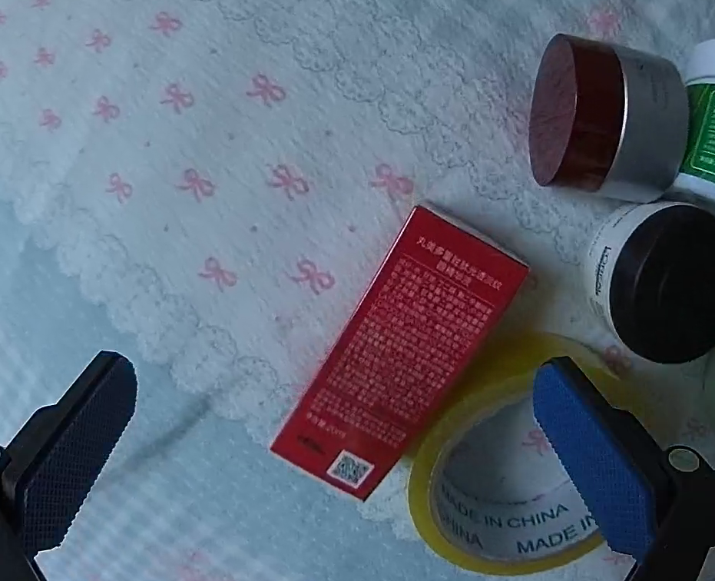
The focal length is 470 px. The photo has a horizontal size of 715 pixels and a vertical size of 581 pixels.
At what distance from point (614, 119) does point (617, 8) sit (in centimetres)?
6.6

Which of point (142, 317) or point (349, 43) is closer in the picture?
point (349, 43)

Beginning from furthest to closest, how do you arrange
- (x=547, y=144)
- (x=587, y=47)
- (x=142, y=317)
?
(x=142, y=317), (x=547, y=144), (x=587, y=47)

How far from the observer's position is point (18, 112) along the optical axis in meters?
0.181

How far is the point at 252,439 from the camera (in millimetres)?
193

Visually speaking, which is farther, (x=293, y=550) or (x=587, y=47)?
(x=293, y=550)

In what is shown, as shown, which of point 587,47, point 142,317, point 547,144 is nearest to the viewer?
point 587,47

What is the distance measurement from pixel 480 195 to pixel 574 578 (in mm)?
192

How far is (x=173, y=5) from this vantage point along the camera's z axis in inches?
6.34

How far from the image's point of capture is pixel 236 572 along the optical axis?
0.212 metres

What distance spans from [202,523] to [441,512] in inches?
4.81

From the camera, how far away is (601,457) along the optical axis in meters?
0.082

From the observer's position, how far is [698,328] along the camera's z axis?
0.119 meters

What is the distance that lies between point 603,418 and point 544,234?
8.9 cm

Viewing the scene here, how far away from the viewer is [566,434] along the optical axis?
0.100m

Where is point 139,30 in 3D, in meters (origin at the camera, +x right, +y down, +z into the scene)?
(-0.094, -0.109, 0.165)

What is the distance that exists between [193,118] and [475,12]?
4.56 inches

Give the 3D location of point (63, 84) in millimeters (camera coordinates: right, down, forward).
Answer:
(-139, -93, 175)

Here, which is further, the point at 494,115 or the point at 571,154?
the point at 494,115

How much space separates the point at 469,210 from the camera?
0.163 metres

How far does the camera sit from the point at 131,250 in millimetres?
183

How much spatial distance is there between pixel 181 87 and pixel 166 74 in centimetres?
1.0

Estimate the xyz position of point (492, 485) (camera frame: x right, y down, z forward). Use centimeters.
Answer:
(5.7, 8.3, 18.2)
